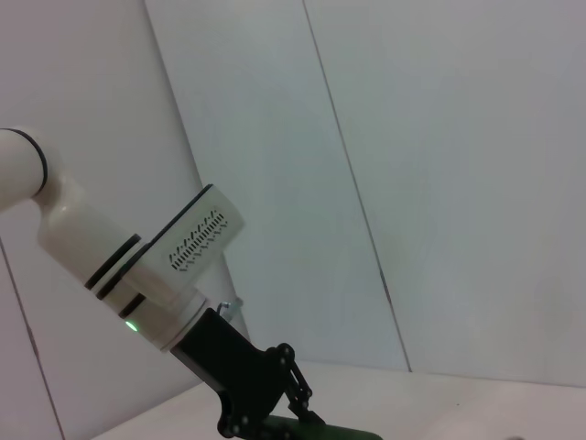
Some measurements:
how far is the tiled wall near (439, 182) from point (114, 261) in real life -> The distance is about 42.2 centimeters.
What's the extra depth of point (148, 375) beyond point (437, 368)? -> It's 26.2 centimeters farther away.
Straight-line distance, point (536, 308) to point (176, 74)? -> ~80.5 centimeters
